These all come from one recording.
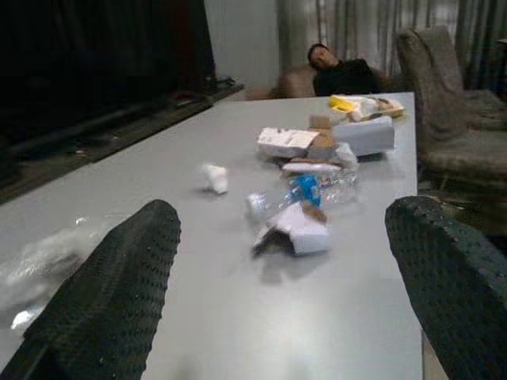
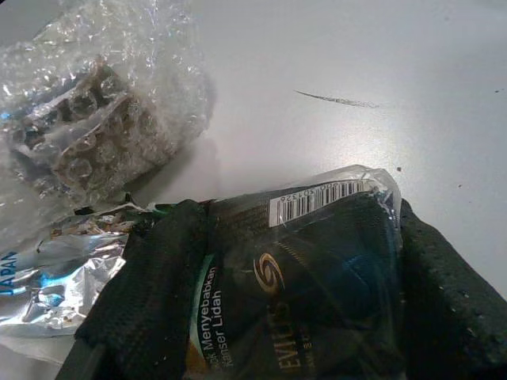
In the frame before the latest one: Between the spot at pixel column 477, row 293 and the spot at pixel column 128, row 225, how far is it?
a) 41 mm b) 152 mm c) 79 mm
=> c
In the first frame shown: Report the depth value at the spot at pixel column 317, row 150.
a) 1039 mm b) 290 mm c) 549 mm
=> c
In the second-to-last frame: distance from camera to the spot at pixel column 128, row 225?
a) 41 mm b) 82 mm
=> b
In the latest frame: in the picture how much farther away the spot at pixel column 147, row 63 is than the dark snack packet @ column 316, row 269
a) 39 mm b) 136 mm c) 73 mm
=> a
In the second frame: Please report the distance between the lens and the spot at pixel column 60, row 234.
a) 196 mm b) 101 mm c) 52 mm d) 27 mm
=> b
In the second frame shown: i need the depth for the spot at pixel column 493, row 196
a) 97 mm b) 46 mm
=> a
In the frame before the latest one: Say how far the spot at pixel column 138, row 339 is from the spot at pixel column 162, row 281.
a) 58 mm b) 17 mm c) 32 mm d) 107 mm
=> b
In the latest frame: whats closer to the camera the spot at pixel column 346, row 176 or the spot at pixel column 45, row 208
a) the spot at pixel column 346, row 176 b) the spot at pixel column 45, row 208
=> a
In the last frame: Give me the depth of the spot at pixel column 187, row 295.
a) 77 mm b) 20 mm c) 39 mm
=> a
